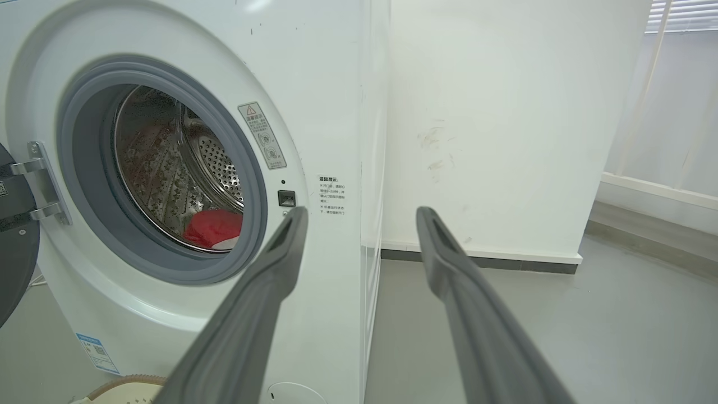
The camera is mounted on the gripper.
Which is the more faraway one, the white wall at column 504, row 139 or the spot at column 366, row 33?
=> The white wall at column 504, row 139 sits farther back.
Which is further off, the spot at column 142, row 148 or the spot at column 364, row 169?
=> The spot at column 142, row 148 is the more distant one.
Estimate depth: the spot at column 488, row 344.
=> Around 0.064 m.
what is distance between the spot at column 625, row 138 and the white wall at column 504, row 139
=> 0.851 m
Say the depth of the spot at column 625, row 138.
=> Depth: 1.204 m.
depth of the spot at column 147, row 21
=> Maybe 0.303 m.
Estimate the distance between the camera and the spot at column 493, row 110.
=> Depth: 0.811 m.
